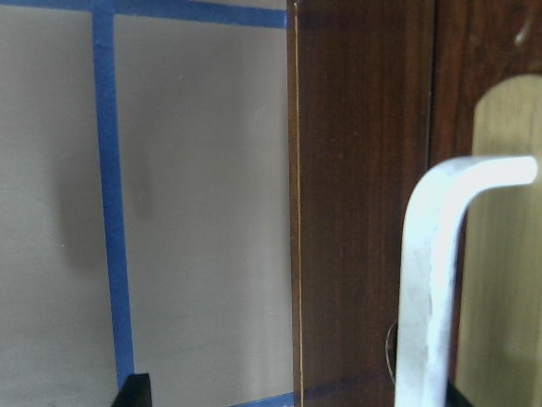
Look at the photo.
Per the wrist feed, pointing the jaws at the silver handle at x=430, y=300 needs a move up.
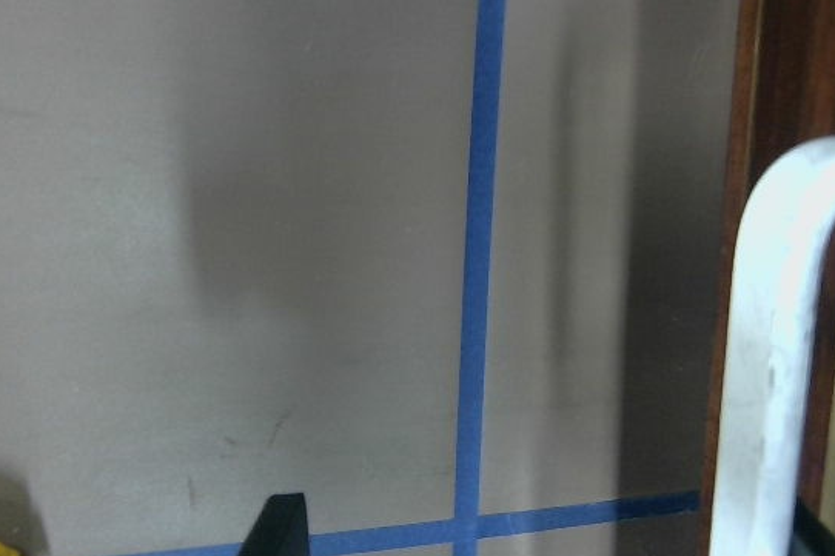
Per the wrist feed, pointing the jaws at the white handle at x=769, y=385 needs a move up.
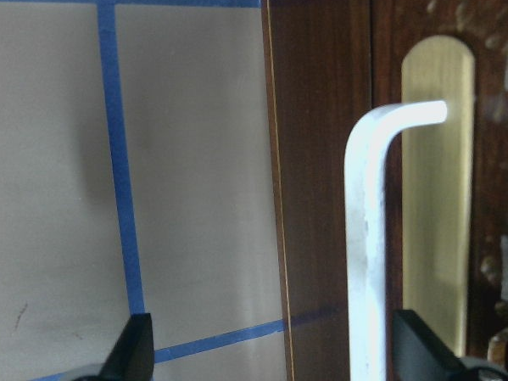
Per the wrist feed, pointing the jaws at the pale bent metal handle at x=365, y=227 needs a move up.
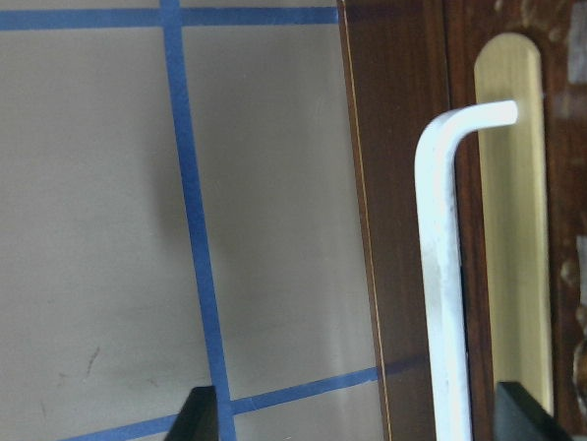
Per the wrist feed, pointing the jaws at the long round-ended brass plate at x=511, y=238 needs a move up.
